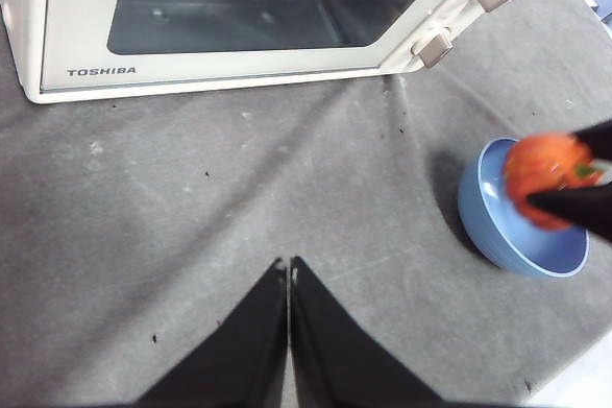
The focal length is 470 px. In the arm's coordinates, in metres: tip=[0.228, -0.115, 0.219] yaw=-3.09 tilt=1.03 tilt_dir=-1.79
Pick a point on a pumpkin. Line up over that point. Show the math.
Pumpkin: pixel (544, 167)
Spot straight below the gripper: (155, 381)
Gap right in the picture: about 0.242 m
Gap up in the picture: about 0.142 m
Picture right, in the arm's axes = (cos(yaw), sin(yaw)) = (cos(-3.09), sin(-3.09)) = (-0.999, -0.052)
Picture up, in the arm's axes = (-sin(yaw), cos(yaw)) = (0.052, -0.999)
Move = gap right * picture right + gap up * picture up = 0.242 * (-0.999, -0.052) + 0.142 * (0.052, -0.999) = (-0.234, -0.154) m
Target = tip + move = (0.228, -0.115) + (-0.234, -0.154) = (-0.006, -0.269) m
Distance to move = sqrt((-0.234)^2 + (-0.154)^2) = 0.280 m
Already lined up (within 0.02 m)? 0.280 >= 0.02, so no
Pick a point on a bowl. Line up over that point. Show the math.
Bowl: pixel (500, 243)
Spot straight below the gripper: (155, 381)
Gap right in the picture: about 0.271 m
Gap up in the picture: about 0.120 m
Picture right, in the arm's axes = (cos(yaw), sin(yaw)) = (cos(-3.09), sin(-3.09)) = (-0.999, -0.052)
Picture up, in the arm's axes = (-sin(yaw), cos(yaw)) = (0.052, -0.999)
Move = gap right * picture right + gap up * picture up = 0.271 * (-0.999, -0.052) + 0.120 * (0.052, -0.999) = (-0.264, -0.134) m
Target = tip + move = (0.228, -0.115) + (-0.264, -0.134) = (-0.036, -0.249) m
Distance to move = sqrt((-0.264)^2 + (-0.134)^2) = 0.296 m
Already lined up (within 0.02 m)? 0.296 >= 0.02, so no
